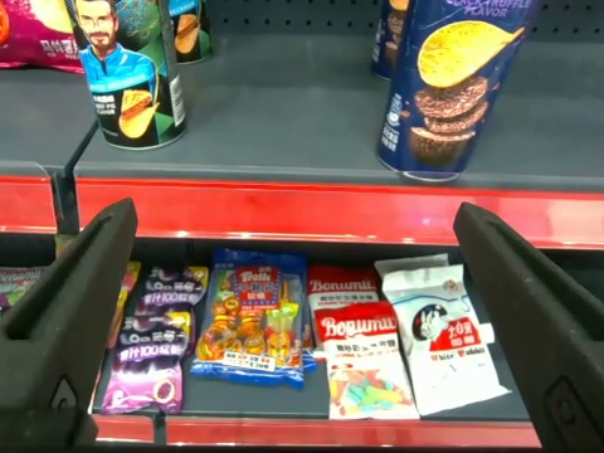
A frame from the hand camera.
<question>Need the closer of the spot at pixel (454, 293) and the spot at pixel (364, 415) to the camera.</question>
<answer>the spot at pixel (364, 415)</answer>
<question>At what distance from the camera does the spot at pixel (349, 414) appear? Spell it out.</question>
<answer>fifty-seven centimetres</answer>
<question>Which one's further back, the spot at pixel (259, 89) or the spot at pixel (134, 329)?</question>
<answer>the spot at pixel (134, 329)</answer>
